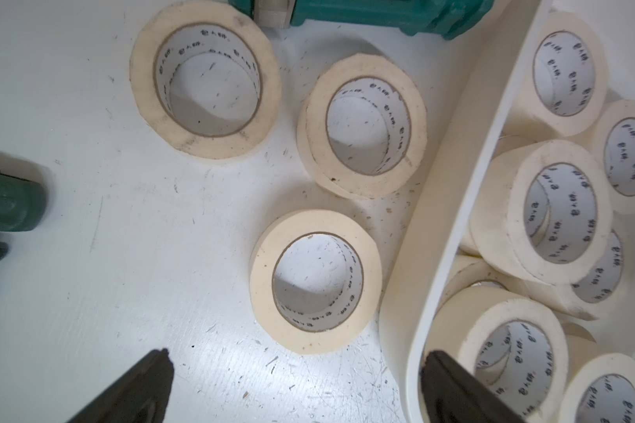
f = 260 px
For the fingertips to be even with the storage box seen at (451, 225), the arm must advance 0.099 m.
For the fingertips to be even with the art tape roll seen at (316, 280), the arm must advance 0.141 m.
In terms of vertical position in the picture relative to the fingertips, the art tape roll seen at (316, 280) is further up.
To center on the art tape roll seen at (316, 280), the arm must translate right.
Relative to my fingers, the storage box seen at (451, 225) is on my right.
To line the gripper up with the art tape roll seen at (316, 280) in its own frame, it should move 0.019 m to the right and 0.082 m down.
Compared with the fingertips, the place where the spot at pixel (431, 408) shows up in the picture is lower.
